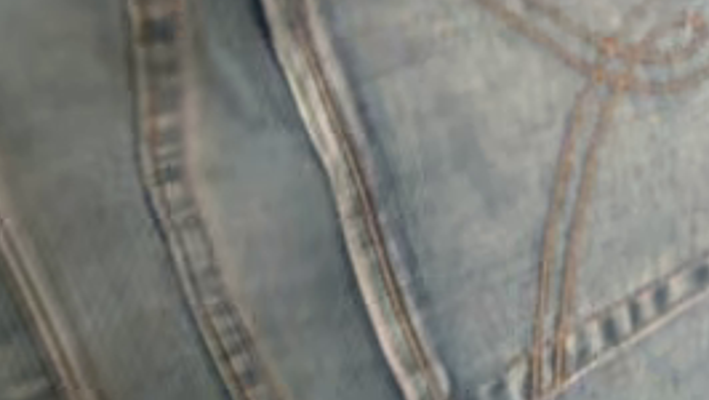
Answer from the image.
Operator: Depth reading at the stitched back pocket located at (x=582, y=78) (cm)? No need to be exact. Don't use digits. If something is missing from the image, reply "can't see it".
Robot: twenty-two centimetres
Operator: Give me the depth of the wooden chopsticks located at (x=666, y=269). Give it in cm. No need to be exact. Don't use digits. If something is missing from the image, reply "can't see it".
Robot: can't see it
